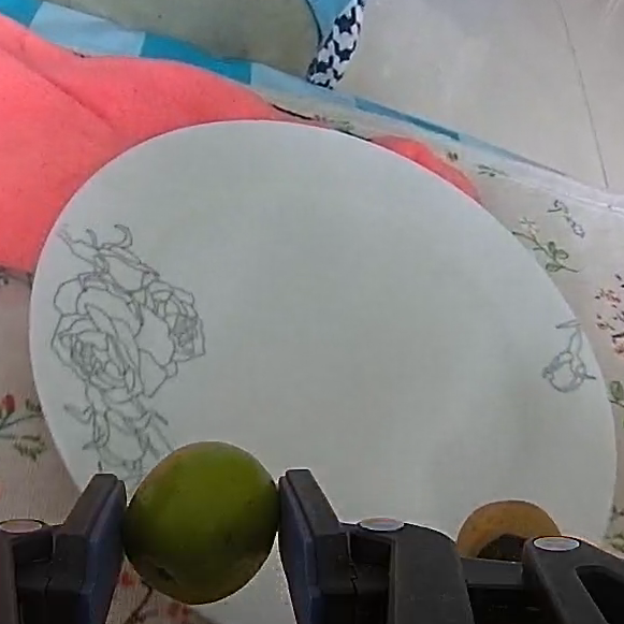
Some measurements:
Width of the green fruit seen at <204, 519> please. Answer in a sentence.
Answer:
The green fruit seen at <204, 519> has a width of 1.0 inches.
Which is nearer to us in this shot, the green fruit seen at <204, 519> or the plate? Answer in a sentence.
Answer:
From the camera's viewpoint, the closer of the green fruit seen at <204, 519> and the plate is the green fruit.
